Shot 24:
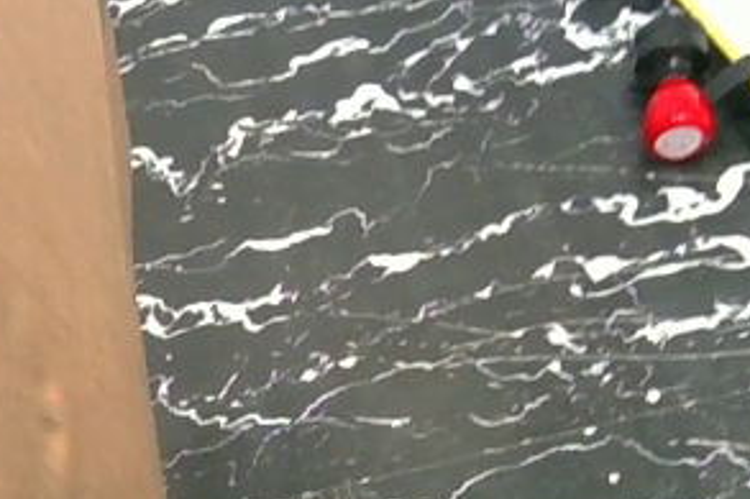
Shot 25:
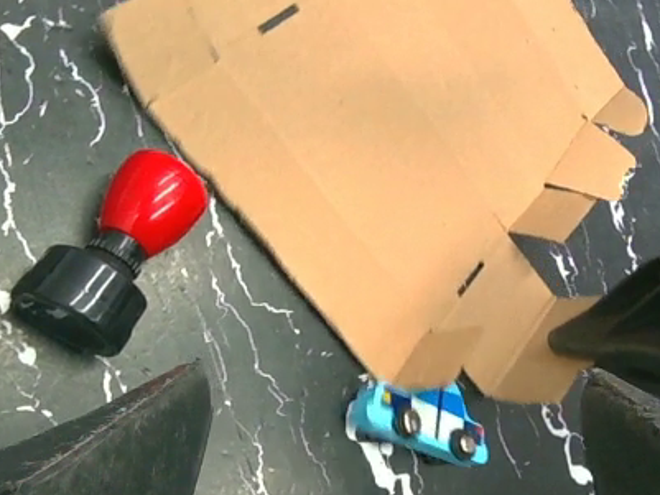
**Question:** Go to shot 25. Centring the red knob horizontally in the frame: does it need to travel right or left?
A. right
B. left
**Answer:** A

